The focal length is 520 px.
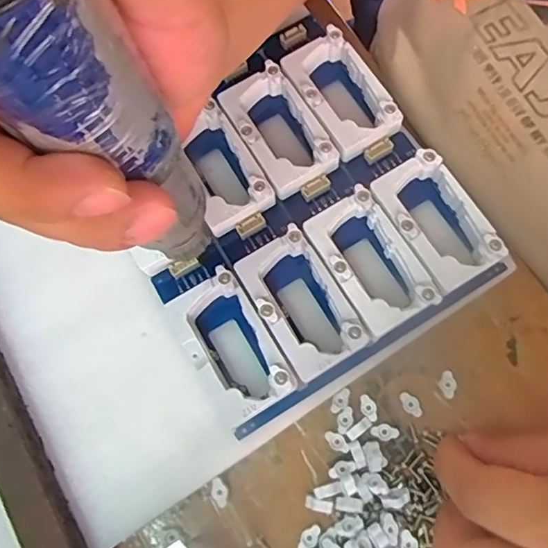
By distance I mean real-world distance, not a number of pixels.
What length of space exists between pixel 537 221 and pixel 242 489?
0.20 meters

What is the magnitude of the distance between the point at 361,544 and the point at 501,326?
13.0 cm

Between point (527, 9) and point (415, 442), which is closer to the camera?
point (527, 9)

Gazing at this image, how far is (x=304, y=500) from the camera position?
262mm

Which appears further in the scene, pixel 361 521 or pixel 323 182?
pixel 323 182

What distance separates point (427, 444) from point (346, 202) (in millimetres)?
128

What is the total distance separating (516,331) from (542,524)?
0.12 m

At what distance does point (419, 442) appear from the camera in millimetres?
263

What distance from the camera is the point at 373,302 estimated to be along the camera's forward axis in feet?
0.84

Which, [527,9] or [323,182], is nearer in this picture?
[527,9]

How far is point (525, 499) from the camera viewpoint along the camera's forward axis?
0.617 feet

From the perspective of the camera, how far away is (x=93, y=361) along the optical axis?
27.6 centimetres

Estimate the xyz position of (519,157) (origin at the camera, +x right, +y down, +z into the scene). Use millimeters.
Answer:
(122, -58, 254)

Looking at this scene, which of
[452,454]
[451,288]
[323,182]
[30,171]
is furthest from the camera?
[323,182]

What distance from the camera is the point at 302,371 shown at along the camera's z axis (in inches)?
9.84

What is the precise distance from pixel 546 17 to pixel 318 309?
0.17 metres

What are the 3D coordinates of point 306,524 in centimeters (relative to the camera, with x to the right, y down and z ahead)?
(1.6, 12.1, 25.8)

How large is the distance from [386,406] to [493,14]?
0.20m

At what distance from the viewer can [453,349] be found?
274 mm

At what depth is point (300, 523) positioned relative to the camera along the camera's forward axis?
25.9 cm

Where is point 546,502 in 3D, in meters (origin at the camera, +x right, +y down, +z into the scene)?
(0.095, 0.080, 0.183)

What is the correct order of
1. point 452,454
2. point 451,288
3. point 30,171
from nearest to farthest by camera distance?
point 30,171, point 452,454, point 451,288

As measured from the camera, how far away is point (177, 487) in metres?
0.26
